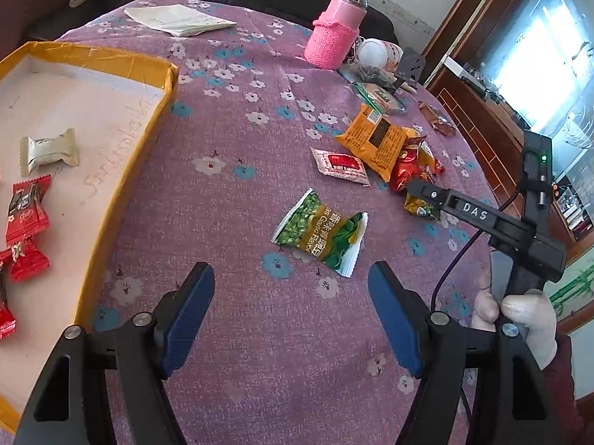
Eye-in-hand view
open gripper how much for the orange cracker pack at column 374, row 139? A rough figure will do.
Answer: 3 inches
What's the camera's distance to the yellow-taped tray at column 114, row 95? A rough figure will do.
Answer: 8 inches
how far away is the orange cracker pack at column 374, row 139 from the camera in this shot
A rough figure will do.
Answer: 12 inches
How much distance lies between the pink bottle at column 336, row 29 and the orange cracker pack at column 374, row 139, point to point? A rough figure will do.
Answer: 10 inches
